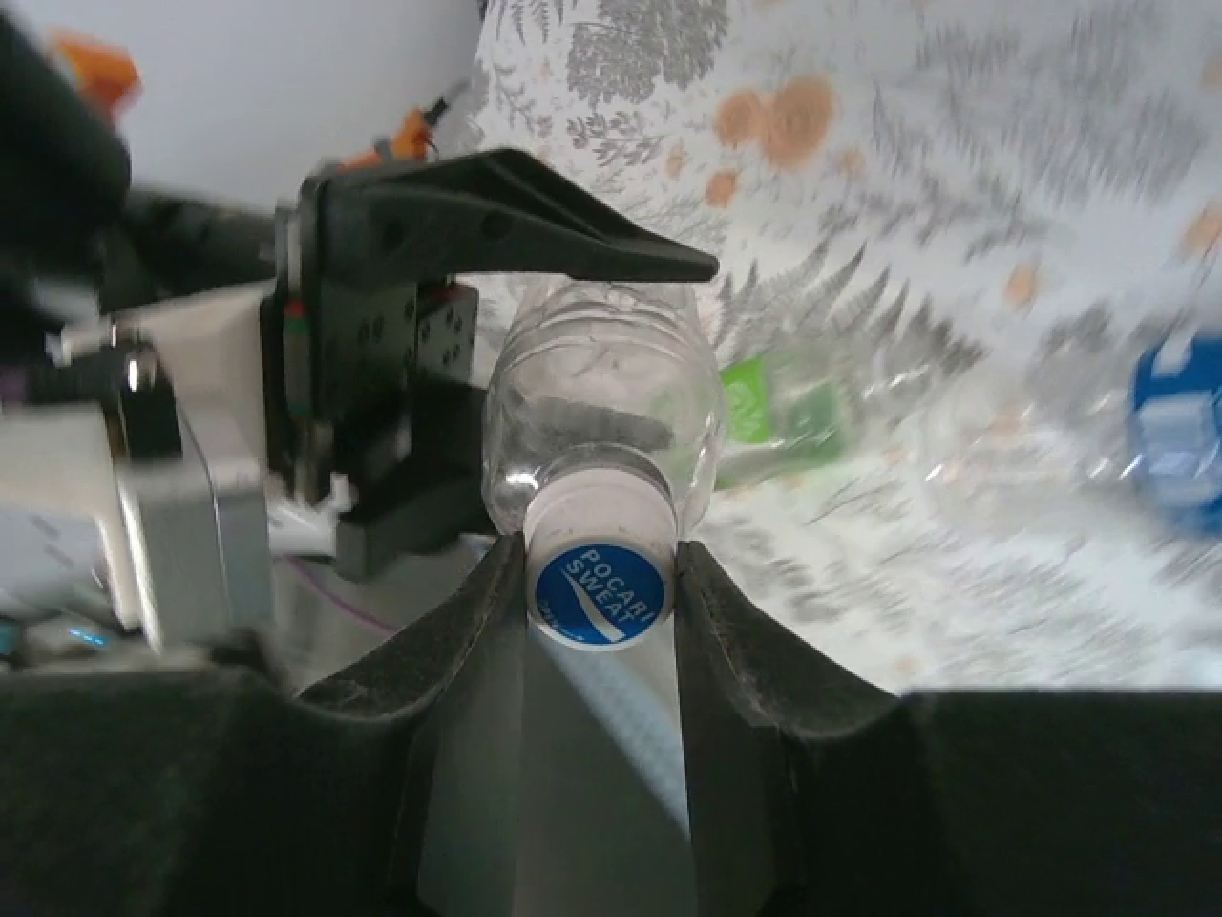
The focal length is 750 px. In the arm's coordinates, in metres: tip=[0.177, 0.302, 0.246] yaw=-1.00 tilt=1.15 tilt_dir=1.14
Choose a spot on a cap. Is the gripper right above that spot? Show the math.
Cap: pixel (602, 575)
Going straight down, the gripper lands at: (605, 552)
Offset right in the picture ≈ 0.024 m
Offset up in the picture ≈ 0.000 m
Picture right, in the arm's axes = (cos(yaw), sin(yaw)) = (cos(-1.00), sin(-1.00)) = (0.540, -0.841)
Picture up, in the arm's axes = (-sin(yaw), cos(yaw)) = (0.841, 0.540)
Move = offset right · picture right + offset up · picture up = 0.024 · (0.540, -0.841) + 0.000 · (0.841, 0.540) = (0.013, -0.020) m
Goal = tip + move = (0.177, 0.302) + (0.013, -0.020) = (0.190, 0.282) m
Length of the move = √(0.013² + (-0.020)²) = 0.024 m
Lined up (within 0.02 m)? 0.024 ≥ 0.02, so no
